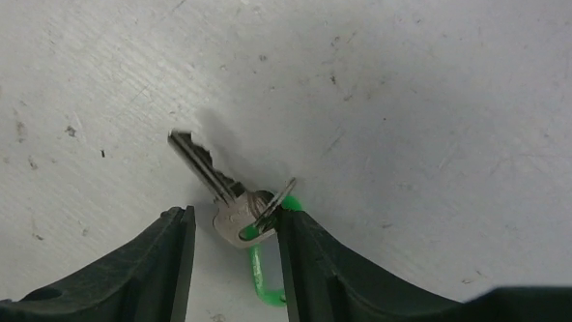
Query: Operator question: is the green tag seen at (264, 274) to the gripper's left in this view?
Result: No
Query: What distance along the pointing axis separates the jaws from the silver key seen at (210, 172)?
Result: About 1.3 centimeters, forward only.
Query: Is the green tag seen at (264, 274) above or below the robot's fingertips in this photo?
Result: The green tag seen at (264, 274) appears below the robot's fingertips in the photo.
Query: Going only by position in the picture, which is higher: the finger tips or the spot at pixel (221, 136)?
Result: The spot at pixel (221, 136) is higher in the picture.
